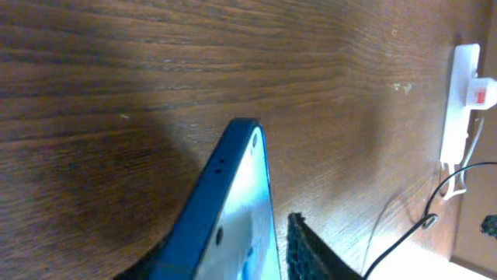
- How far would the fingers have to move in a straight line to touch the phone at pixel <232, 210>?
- 3.0 centimetres
